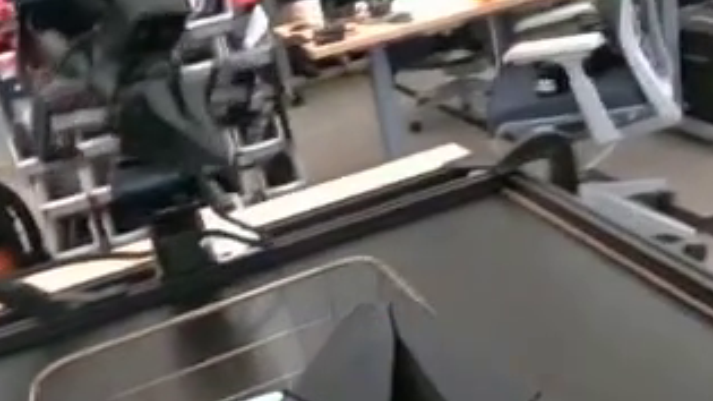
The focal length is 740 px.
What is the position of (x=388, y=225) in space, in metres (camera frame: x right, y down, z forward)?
(0.033, 0.027, 0.798)

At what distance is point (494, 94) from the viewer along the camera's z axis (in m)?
2.15

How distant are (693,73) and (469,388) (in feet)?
10.34

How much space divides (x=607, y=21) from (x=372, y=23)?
2.380 feet

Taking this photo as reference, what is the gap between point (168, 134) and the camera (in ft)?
1.65

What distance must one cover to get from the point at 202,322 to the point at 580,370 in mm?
343

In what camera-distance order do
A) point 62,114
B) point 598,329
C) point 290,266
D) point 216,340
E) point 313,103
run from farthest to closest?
point 313,103, point 290,266, point 216,340, point 598,329, point 62,114

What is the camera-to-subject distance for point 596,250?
0.68 meters

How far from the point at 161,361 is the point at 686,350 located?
0.42 meters

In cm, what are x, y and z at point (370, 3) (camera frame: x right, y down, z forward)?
(4.3, -68.6, 256.9)

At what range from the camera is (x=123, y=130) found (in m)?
0.50

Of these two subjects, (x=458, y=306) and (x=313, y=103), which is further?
(x=313, y=103)

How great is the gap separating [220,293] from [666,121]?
161.2cm

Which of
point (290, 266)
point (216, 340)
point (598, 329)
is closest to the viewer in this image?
point (598, 329)

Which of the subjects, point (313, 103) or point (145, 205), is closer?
point (145, 205)

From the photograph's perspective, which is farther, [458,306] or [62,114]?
[458,306]

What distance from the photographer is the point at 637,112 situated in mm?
2017

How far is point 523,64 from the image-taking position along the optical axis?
7.060 ft

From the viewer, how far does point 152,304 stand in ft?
2.42

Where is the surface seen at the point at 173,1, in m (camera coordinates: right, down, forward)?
(-0.129, -0.140, 0.509)

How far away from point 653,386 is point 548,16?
6.338 ft

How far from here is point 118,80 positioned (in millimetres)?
506

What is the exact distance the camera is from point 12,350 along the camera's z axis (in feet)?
2.31
